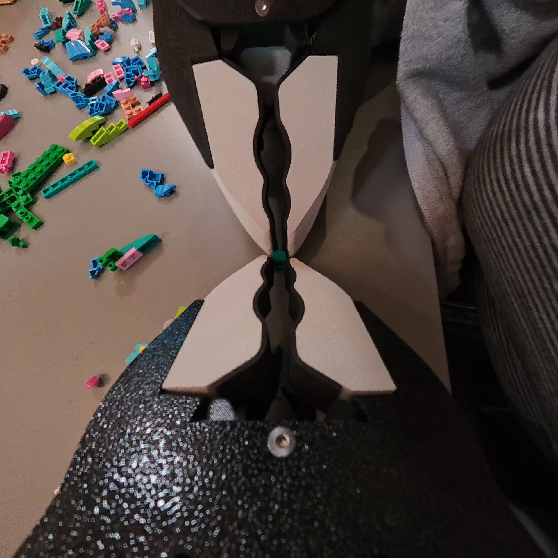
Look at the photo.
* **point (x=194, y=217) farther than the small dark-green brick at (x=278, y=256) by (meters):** 0.035
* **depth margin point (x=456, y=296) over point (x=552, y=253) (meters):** 0.116
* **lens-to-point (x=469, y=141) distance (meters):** 0.158
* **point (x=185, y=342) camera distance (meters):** 0.076
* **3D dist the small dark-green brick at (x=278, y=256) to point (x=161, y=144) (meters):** 0.152
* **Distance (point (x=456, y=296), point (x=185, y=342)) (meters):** 0.227
